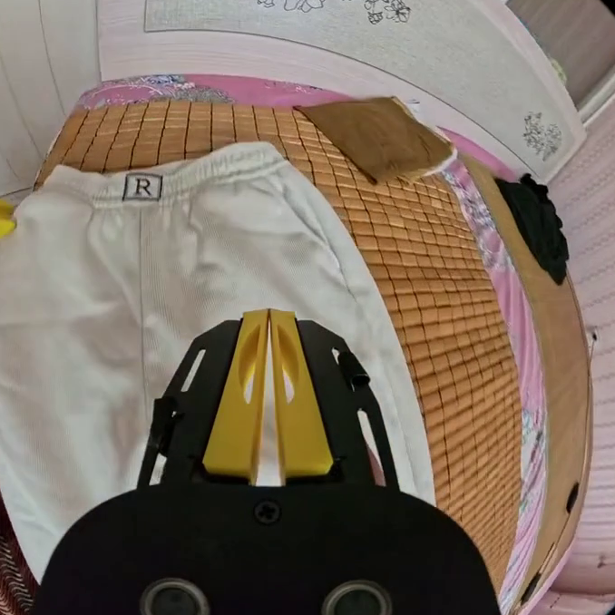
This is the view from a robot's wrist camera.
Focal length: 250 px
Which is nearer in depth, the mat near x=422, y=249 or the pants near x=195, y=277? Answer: The pants
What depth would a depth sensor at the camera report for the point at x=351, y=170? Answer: 0.405 meters
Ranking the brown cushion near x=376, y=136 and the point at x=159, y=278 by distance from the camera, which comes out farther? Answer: The brown cushion near x=376, y=136
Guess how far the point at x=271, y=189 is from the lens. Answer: 0.283 meters
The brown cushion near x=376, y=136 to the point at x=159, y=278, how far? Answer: 0.492 meters
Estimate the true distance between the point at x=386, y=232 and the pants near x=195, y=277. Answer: 0.291 meters
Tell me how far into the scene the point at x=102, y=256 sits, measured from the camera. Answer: 0.200 meters
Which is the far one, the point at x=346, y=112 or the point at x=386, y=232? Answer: The point at x=346, y=112
